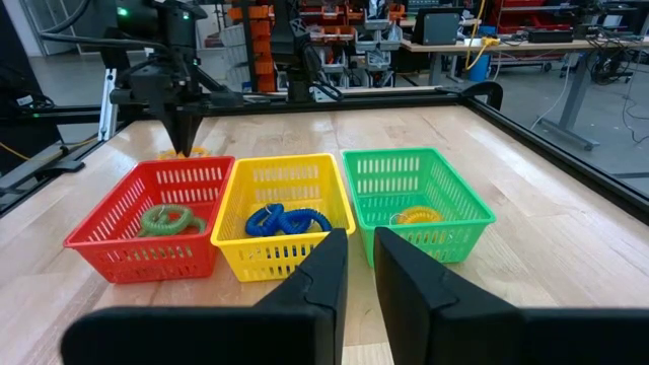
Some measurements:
the yellow basket at (296,181) lateral offset from jaws (centimetres) = left 4.7
remaining stroke from the gripper tips to the yellow basket at (296,181) (centimetres) = 26.1
the blue spring keychain side-to-side offset relative to the gripper (centimetres) = left 4.3
the green basket at (400,177) from gripper fingertips (centimetres) = 29.2
